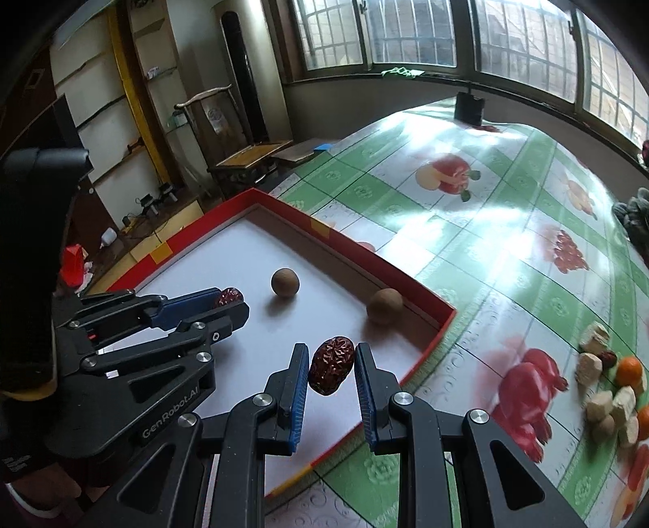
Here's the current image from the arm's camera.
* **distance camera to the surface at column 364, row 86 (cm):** 112.8
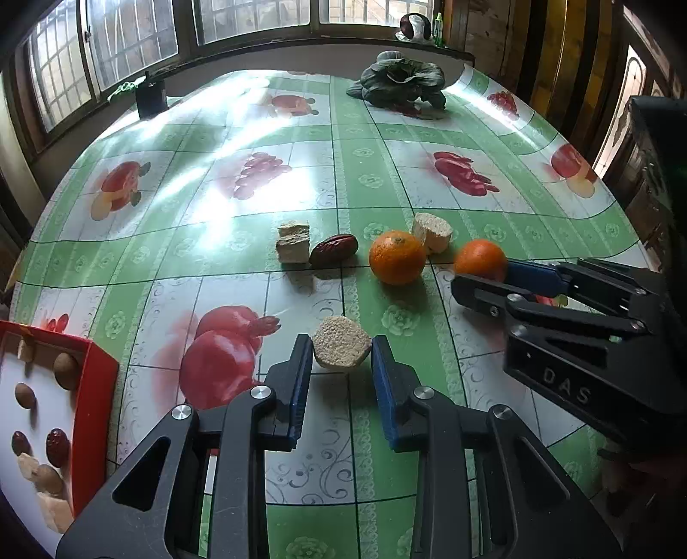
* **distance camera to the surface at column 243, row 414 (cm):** 6.7
